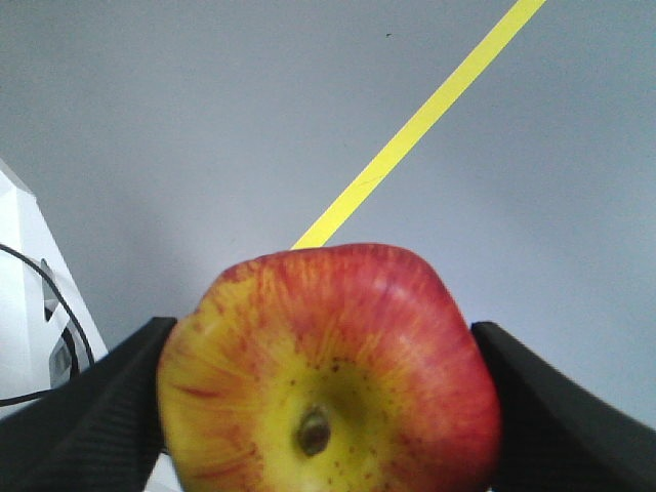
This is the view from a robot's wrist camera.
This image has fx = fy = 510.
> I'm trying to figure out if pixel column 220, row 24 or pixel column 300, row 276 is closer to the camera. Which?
Pixel column 300, row 276.
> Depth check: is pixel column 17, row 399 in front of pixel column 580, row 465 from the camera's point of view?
Nope.
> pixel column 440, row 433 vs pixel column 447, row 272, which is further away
Pixel column 447, row 272.
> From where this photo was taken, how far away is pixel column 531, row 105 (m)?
Approximately 1.200 metres.
